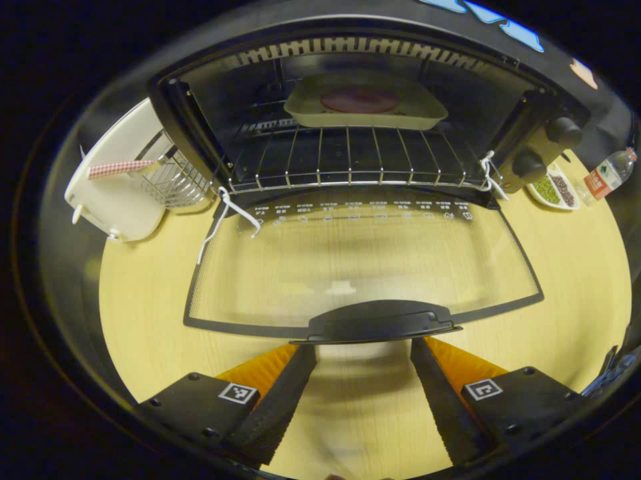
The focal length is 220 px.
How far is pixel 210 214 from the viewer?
0.229 metres

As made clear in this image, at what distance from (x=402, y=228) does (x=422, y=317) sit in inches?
4.10

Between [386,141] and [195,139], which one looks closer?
[195,139]

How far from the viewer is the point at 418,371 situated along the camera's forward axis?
10.5 centimetres

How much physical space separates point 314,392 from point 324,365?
0.108 feet

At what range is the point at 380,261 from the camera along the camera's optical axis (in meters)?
0.177

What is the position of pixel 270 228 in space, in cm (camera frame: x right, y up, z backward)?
(-5.0, 1.3, -20.5)

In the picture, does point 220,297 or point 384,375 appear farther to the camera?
point 220,297

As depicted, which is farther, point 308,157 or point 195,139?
point 308,157

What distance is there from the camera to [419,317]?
0.360 feet

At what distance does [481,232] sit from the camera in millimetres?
176

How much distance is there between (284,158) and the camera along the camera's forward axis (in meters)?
0.207

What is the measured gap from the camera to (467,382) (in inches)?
2.35

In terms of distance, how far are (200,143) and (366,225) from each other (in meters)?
0.170

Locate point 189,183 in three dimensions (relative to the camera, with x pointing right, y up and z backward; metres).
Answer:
(-0.141, 0.066, -0.187)

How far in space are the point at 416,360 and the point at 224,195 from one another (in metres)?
0.223

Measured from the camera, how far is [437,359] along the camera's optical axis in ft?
0.299
